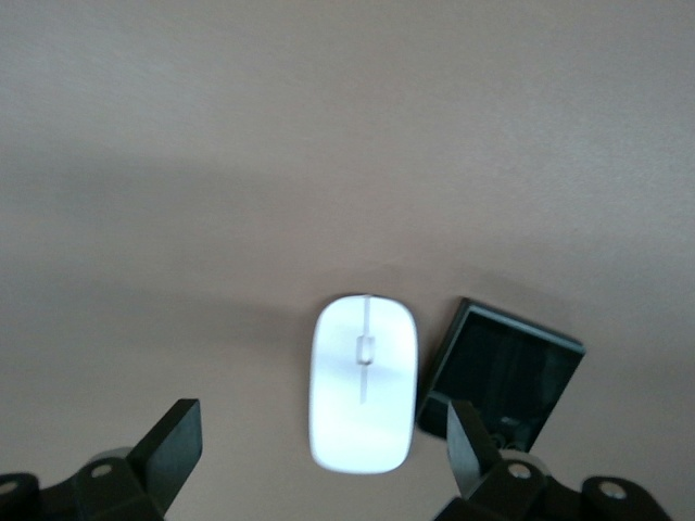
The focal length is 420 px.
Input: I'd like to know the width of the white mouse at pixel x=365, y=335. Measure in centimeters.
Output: 5.6 centimeters.
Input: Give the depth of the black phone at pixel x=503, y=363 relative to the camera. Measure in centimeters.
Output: 23.7 centimeters.
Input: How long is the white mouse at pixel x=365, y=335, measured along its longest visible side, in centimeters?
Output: 10.3 centimeters.
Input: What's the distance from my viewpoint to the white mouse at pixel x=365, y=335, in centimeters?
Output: 22.3 centimeters.
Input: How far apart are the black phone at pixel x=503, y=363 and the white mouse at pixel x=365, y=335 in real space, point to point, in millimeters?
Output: 82 millimeters.
